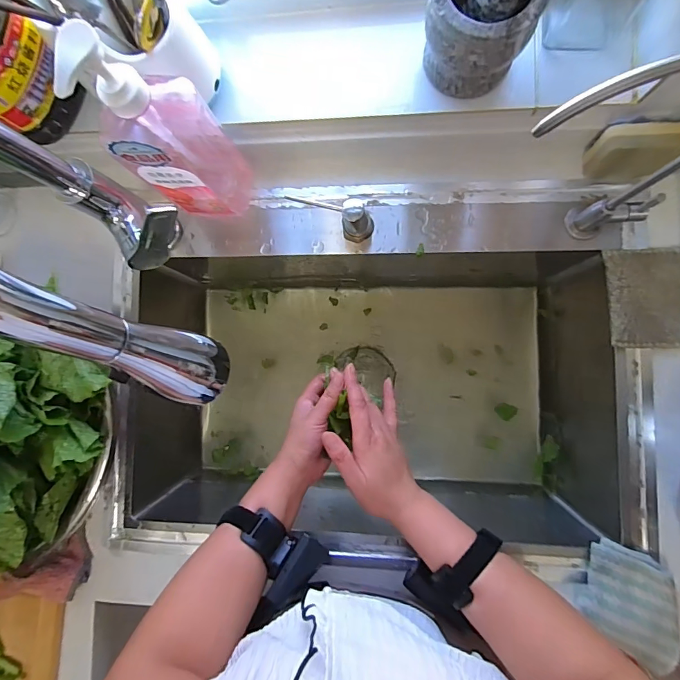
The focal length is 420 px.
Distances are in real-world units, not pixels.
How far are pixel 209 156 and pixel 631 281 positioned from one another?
50.8 centimetres

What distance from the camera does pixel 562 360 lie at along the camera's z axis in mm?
659

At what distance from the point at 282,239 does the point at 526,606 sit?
468 millimetres

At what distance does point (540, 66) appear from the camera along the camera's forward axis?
0.47 meters

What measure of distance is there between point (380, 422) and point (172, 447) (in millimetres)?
410

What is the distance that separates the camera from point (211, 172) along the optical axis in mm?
462

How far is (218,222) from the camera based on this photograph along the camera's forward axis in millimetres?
553

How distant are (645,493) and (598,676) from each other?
0.788 feet

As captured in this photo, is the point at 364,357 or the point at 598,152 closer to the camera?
the point at 598,152

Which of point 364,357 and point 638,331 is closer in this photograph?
point 638,331

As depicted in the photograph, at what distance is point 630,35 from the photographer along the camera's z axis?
45.7cm

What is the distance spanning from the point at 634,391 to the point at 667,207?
0.23 metres

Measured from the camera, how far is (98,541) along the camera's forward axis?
564mm

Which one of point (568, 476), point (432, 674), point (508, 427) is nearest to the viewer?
point (432, 674)

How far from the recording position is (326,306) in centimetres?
75.2

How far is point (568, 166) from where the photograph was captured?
0.55 metres

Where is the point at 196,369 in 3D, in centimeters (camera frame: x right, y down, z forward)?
(-9.8, 2.0, 28.1)

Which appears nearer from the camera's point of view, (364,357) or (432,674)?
(432,674)

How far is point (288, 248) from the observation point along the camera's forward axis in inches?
21.64

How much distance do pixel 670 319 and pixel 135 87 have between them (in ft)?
1.97

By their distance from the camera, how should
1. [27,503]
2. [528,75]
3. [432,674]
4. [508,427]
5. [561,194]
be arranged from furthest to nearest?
[508,427], [561,194], [528,75], [27,503], [432,674]

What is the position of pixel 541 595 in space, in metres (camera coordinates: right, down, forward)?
(0.178, 0.226, 0.390)

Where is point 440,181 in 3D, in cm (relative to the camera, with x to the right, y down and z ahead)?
(15.9, -25.2, 66.0)
